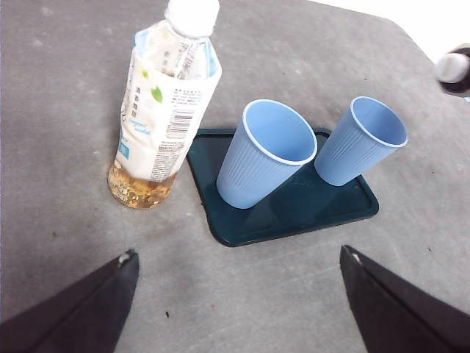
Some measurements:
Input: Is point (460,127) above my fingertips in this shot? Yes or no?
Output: yes
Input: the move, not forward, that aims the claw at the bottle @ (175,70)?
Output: left: 0.046 m and up: 0.059 m
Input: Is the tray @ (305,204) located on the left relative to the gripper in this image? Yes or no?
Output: no
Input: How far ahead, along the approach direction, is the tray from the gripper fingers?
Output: 0.307 m
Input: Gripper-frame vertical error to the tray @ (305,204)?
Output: down: 0.122 m
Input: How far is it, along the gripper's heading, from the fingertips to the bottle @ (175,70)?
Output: 0.135 m
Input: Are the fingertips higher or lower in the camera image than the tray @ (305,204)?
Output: lower
